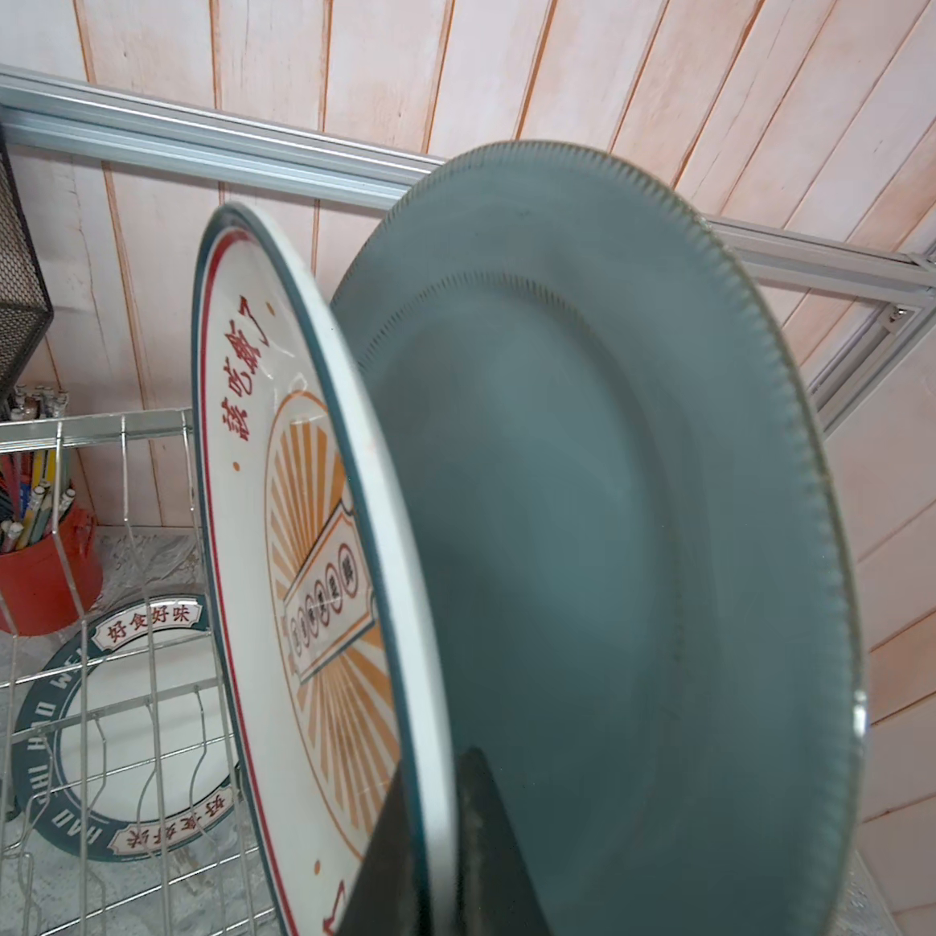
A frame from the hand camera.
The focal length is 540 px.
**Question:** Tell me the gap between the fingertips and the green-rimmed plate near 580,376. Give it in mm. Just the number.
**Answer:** 79

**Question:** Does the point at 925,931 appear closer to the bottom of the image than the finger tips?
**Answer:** yes

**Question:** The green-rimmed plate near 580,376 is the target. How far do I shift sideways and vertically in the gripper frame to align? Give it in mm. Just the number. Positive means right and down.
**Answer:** 32, -53

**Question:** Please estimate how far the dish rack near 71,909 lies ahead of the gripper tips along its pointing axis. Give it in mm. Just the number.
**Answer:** 147

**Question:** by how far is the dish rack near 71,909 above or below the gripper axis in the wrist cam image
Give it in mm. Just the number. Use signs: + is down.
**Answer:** 332

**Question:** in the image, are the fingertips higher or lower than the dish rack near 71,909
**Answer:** higher

